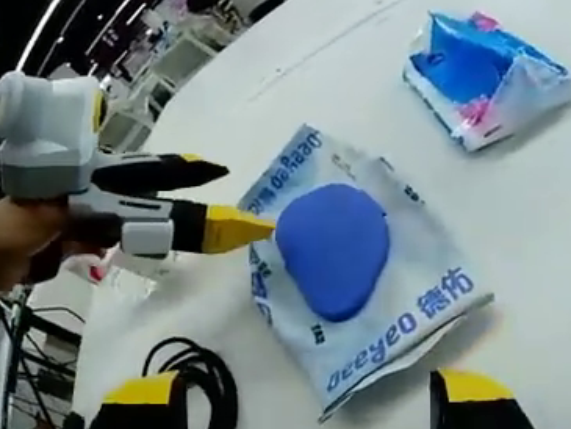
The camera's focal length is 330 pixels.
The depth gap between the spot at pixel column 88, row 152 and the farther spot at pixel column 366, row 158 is 73 millimetres.
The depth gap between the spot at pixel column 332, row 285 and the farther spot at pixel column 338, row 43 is 229 millimetres.
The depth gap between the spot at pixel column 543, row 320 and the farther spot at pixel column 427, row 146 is 105 millimetres.
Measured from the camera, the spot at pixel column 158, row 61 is 2287 millimetres away.
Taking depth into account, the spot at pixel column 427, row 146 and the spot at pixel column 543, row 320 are 143 millimetres apart.
